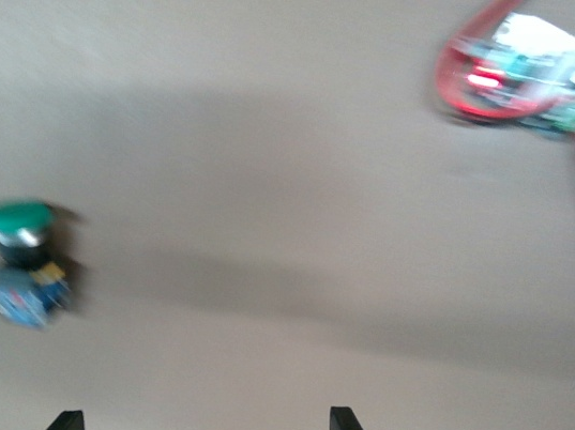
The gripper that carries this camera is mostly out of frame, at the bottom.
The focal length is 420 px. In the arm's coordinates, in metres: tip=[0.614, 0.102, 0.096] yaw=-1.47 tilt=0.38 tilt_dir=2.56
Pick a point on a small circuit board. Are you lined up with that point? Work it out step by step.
Small circuit board: at (520, 76)
Going straight down, the gripper lands at: (259, 299)
Gap right in the image ≈ 0.118 m
Gap up in the image ≈ 0.125 m
Image right, in the arm's axes = (cos(yaw), sin(yaw)) = (cos(-1.47), sin(-1.47)) = (0.101, -0.995)
Image up, in the arm's axes = (-sin(yaw), cos(yaw)) = (0.995, 0.101)
Move = gap right * image right + gap up * image up = 0.118 * (0.101, -0.995) + 0.125 * (0.995, 0.101) = (0.136, -0.105) m
New position = tip + move = (0.614, 0.102) + (0.136, -0.105) = (0.750, -0.003) m
Distance to move = sqrt(0.136^2 + (-0.105)^2) = 0.172 m
Lined up (within 0.02 m)? 0.172 >= 0.02, so no
